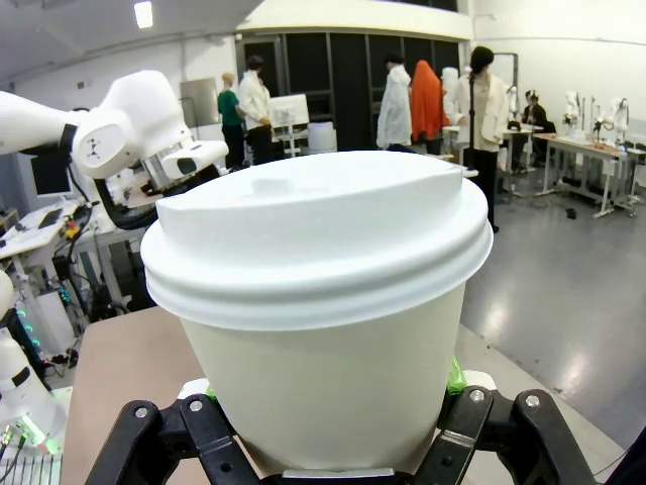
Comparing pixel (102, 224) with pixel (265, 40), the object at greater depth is pixel (265, 40).
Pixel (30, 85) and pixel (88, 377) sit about 20 feet from each other.
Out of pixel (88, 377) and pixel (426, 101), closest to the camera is pixel (88, 377).
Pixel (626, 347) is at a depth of 6 feet.
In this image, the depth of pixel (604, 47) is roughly 13 feet.
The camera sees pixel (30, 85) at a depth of 14 feet.
